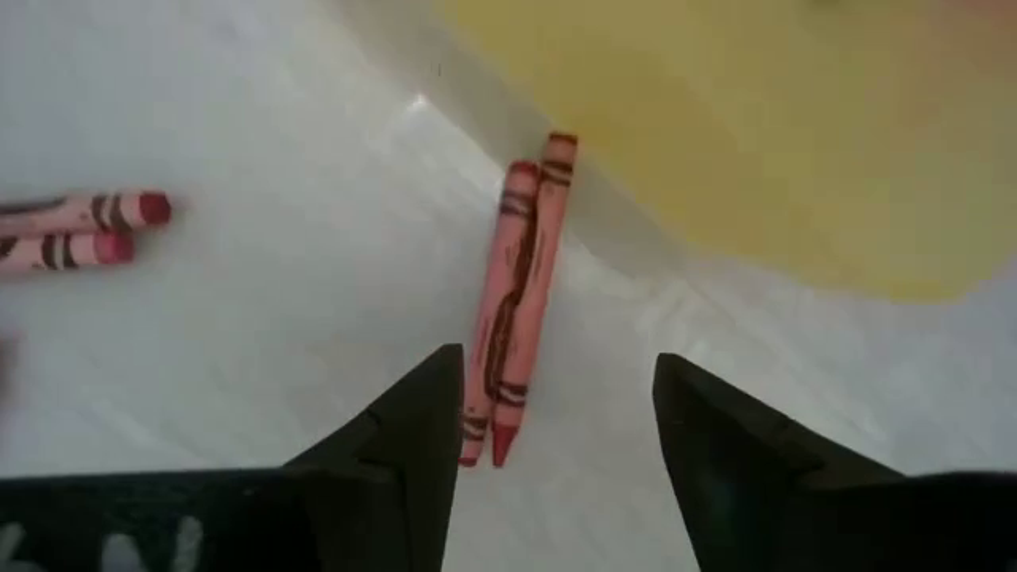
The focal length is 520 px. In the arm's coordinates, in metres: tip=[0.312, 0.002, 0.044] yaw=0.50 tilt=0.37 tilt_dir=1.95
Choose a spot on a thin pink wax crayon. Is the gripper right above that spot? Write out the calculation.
Thin pink wax crayon: pixel (124, 212)
Going straight down, the gripper lands at: (545, 353)
Gap right in the picture ≈ -0.107 m
Gap up in the picture ≈ 0.037 m
Picture right, in the arm's axes = (cos(yaw), sin(yaw)) = (cos(0.50), sin(0.50)) = (0.878, 0.479)
Picture up, in the arm's axes = (-sin(yaw), cos(yaw)) = (-0.479, 0.878)
Move = gap right × picture right + gap up × picture up = -0.107 × (0.878, 0.479) + 0.037 × (-0.479, 0.878) = (-0.112, -0.019) m
Target = tip + move = (0.312, 0.002) + (-0.112, -0.019) = (0.200, -0.017) m
Length of the move = √((-0.112)² + (-0.019)²) = 0.114 m
Lined up (within 0.02 m)? 0.114 ≥ 0.02, so no
